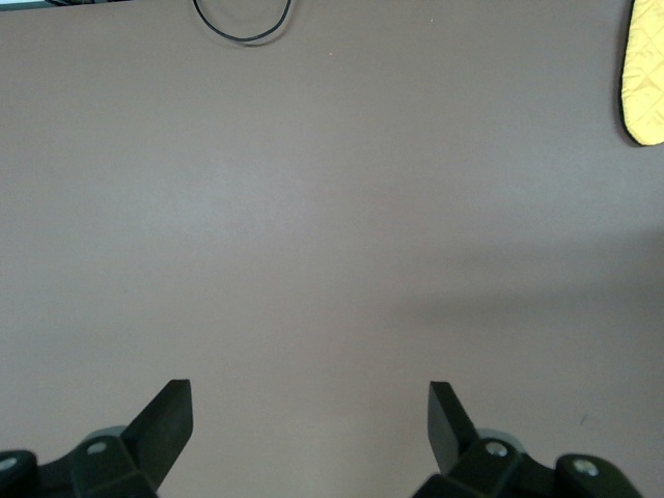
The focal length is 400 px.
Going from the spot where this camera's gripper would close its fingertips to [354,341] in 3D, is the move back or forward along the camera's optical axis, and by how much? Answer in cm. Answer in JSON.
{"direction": "forward", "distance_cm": 46.6}

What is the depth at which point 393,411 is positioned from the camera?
63.6cm

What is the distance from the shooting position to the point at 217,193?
0.62 m

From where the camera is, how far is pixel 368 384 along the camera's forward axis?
63.4 cm

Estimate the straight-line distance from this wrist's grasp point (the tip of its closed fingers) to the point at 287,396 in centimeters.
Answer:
51.1

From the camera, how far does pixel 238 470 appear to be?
658 mm

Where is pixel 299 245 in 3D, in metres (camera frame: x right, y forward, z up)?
(-0.056, 0.624, 0.013)

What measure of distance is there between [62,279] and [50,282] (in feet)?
0.07

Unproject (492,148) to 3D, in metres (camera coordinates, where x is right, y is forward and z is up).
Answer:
(0.235, 0.599, 0.156)

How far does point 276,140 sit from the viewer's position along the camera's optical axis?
0.61 meters

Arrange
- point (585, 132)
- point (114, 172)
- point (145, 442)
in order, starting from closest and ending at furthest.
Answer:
1. point (145, 442)
2. point (585, 132)
3. point (114, 172)

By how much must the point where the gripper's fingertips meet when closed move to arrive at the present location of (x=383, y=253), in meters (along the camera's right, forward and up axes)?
(0.084, 0.453, 0.062)

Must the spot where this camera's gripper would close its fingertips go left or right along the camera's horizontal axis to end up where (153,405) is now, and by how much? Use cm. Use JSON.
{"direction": "left", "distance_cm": 4.9}

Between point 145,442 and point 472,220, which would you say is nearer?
point 145,442

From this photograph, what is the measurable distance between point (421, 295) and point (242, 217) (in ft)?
0.99

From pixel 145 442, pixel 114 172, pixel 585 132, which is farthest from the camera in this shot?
pixel 114 172

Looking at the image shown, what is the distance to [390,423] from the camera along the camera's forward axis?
0.64 metres

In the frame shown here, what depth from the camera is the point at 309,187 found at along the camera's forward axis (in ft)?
2.02

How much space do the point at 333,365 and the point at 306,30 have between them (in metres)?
0.52

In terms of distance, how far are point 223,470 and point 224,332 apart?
23.3cm

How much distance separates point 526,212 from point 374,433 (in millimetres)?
418

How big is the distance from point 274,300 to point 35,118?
0.47 metres

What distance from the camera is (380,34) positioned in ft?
1.95

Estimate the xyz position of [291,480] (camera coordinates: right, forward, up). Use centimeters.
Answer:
(-7.2, 65.4, -37.2)

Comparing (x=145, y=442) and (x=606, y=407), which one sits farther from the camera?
(x=606, y=407)

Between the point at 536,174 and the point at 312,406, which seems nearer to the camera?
the point at 536,174

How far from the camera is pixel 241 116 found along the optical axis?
0.61m
